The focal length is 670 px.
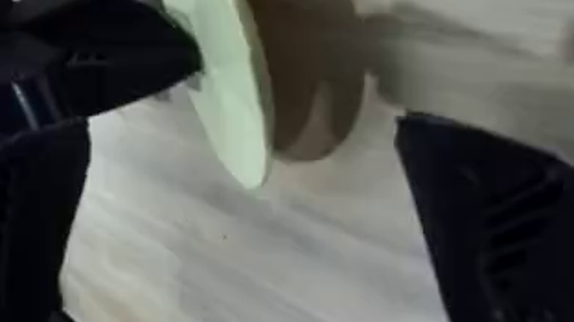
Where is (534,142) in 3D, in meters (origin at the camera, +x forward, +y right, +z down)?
(0.210, 0.075, -0.006)

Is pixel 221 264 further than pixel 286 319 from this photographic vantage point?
Yes

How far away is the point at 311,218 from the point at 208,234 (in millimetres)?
91

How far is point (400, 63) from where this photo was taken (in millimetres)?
234

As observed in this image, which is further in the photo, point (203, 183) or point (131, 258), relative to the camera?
point (131, 258)

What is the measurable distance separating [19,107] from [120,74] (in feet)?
0.144

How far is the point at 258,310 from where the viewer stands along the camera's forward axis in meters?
0.368

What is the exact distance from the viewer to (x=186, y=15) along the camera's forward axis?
0.293 m

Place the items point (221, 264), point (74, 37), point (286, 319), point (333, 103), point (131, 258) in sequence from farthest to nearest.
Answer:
point (131, 258), point (221, 264), point (286, 319), point (74, 37), point (333, 103)

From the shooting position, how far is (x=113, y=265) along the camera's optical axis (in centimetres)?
49.5

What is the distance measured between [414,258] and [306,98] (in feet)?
0.246

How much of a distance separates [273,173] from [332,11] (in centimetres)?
9.3

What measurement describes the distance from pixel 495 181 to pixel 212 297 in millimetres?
272

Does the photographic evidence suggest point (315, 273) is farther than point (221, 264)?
No

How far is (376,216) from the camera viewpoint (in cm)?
27.4

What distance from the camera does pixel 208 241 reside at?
379 mm

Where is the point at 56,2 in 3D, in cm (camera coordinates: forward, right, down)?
(31.2, -11.1, -7.6)

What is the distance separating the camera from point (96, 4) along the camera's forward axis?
31.4cm

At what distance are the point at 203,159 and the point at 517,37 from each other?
0.191 m

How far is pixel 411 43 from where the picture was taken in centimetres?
22.8

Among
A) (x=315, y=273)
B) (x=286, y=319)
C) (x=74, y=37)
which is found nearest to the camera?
(x=74, y=37)

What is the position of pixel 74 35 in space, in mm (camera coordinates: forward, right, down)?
(295, -96, -56)

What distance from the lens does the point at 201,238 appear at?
0.383m
